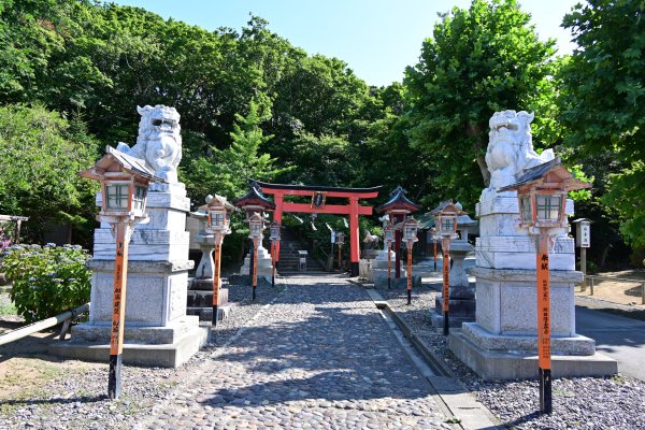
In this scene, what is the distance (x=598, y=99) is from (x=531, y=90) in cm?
471

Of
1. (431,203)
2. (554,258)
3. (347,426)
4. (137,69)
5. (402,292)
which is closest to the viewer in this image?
(347,426)

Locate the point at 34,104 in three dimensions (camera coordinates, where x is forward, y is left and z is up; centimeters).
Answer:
(2048, 1439, 551)

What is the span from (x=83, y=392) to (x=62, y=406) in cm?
37

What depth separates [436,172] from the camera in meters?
28.6

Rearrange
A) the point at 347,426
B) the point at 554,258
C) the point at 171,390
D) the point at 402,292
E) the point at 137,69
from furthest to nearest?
the point at 137,69 → the point at 402,292 → the point at 554,258 → the point at 171,390 → the point at 347,426

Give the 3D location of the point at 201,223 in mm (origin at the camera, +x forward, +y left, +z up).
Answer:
(12453, 3679, -245)

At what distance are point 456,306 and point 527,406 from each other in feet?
15.4

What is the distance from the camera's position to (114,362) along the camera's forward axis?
4.27 metres

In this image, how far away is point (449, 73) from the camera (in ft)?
43.8

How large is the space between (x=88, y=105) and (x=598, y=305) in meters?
28.2

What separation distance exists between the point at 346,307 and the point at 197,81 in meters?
23.5

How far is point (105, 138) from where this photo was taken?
1012 inches

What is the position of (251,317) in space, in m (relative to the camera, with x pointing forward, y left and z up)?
(9.60, 1.68, -2.41)

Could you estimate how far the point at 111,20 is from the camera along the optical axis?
2900 cm

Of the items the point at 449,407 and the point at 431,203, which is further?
the point at 431,203

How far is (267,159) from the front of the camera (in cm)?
2572

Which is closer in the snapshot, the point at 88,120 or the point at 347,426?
the point at 347,426

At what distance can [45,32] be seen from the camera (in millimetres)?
23047

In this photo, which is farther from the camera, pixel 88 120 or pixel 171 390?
pixel 88 120

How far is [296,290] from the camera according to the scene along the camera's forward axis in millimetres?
15641

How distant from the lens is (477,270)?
5.99 meters

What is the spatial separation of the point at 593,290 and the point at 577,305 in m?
5.09
